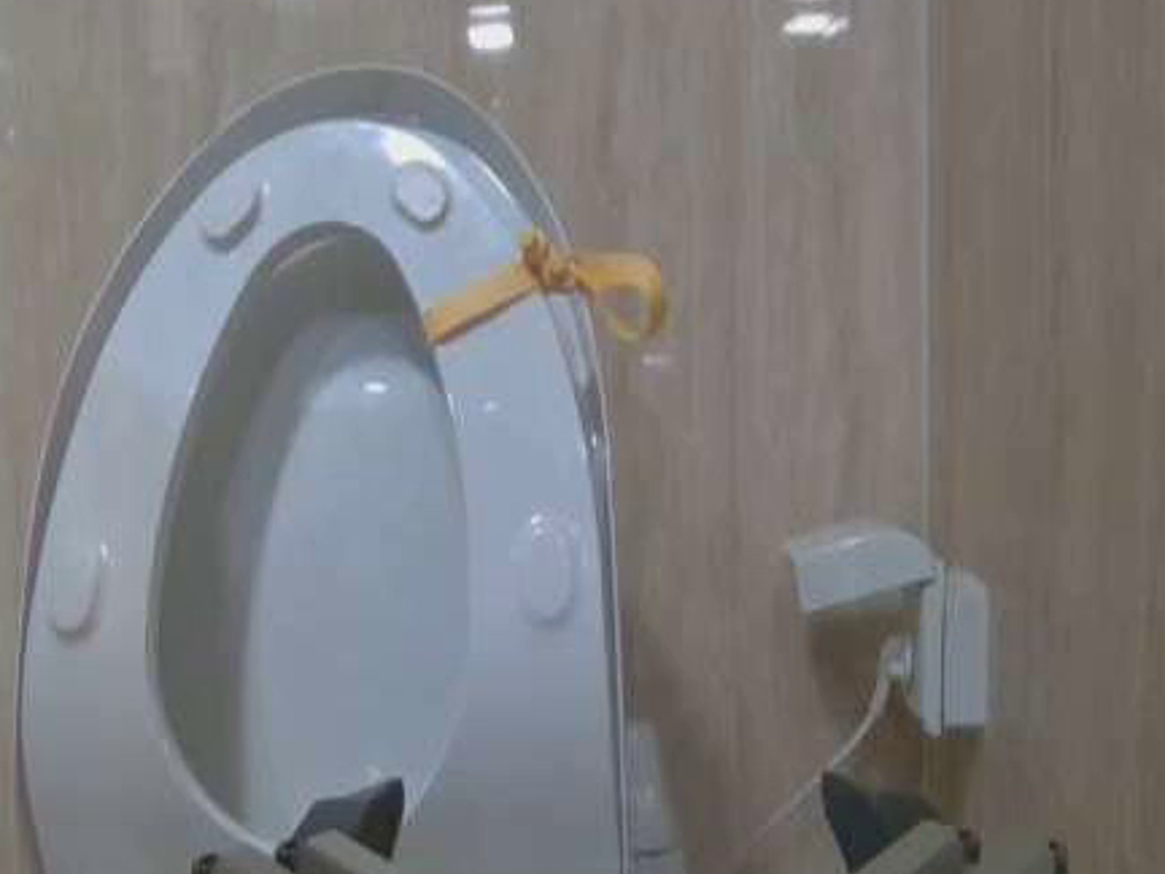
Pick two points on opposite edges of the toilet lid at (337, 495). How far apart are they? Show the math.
Actual size ≈ 34.5 cm
Endpoints: (33, 524), (605, 471)
Size in pixels = √((605 − 33)² + (524 − 471)²) = 574 px
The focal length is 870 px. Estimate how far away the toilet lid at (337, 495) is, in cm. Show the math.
Depth = focal length × actual size / size in pixels = 870 × 34.5 / 574 = 52.3 cm
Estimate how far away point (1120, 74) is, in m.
0.489
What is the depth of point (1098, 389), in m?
0.511
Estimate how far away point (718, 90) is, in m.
0.800
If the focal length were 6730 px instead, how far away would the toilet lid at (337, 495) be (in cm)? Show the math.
Depth = focal length × actual size / size in pixels = 6730 × 34.5 / 574 = 404.5 cm
